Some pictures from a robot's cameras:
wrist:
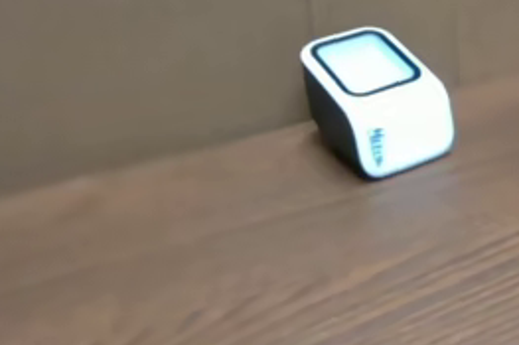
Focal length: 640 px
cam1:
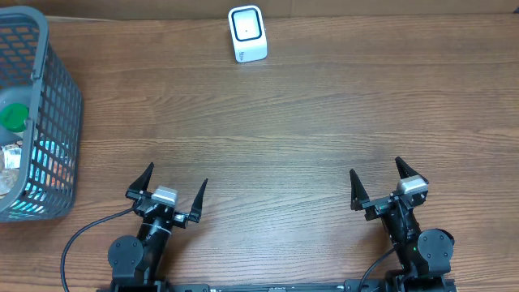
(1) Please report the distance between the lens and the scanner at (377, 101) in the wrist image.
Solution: Roughly 50 centimeters from the viewpoint.
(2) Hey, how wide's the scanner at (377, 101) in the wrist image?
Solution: Roughly 11 centimeters.
